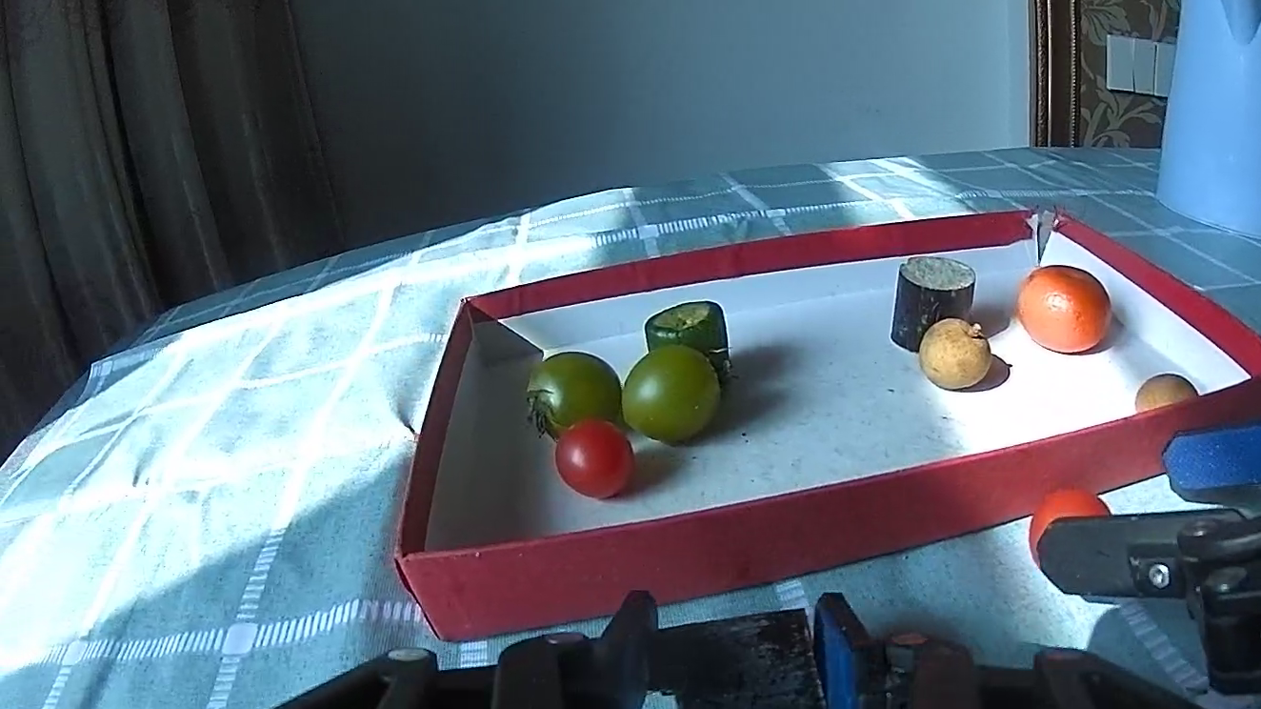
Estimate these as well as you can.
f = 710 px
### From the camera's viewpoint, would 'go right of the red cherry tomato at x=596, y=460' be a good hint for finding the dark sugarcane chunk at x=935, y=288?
yes

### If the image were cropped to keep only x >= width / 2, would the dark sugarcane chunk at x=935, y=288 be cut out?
no

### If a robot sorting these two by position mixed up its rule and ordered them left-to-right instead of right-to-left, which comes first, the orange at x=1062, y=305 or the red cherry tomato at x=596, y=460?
the red cherry tomato

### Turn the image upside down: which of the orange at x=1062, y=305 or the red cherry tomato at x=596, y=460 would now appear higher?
the red cherry tomato

